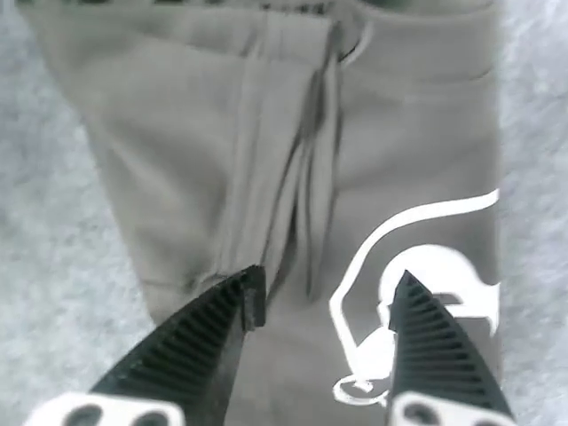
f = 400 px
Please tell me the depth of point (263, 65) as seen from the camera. approx. 11.9 centimeters
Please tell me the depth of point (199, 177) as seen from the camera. approx. 13.2 centimeters
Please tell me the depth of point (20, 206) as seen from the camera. approx. 15.4 centimeters
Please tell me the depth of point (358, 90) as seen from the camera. approx. 12.3 centimeters
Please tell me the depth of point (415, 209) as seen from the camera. approx. 13.7 centimeters
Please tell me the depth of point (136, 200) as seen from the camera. approx. 13.9 centimeters
